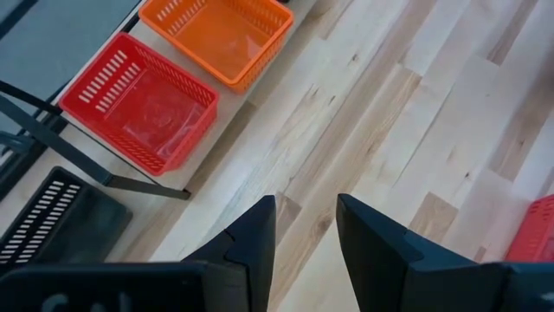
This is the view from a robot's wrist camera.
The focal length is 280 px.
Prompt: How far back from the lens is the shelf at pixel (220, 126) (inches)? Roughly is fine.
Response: Maybe 15 inches.

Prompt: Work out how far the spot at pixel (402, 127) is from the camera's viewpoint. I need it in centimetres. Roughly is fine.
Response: 41 centimetres or so.

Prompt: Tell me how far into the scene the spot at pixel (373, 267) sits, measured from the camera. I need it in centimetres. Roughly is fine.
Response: Maybe 7 centimetres.

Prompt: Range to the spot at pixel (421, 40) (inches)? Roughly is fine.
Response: Its depth is about 17 inches.

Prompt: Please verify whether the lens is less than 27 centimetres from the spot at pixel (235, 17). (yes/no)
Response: No

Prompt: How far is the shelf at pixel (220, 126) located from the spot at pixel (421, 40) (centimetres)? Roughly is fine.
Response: ~34 centimetres

